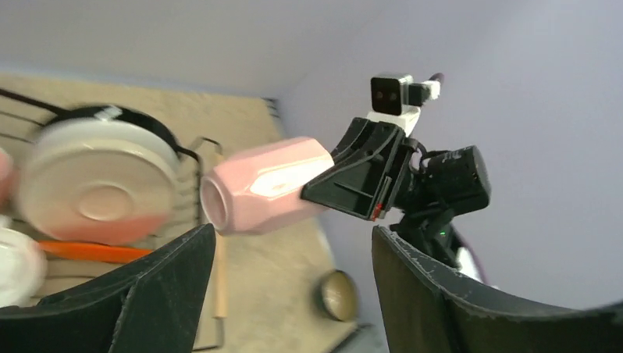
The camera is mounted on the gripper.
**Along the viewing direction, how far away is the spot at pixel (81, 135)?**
About 17.3 inches.

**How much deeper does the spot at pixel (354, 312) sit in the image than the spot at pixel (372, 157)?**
Estimated 19.5 inches.

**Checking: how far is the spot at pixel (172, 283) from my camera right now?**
I'd say 3.9 inches.

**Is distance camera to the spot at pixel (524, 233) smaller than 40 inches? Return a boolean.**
True

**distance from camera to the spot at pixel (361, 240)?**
Approximately 37.5 inches.

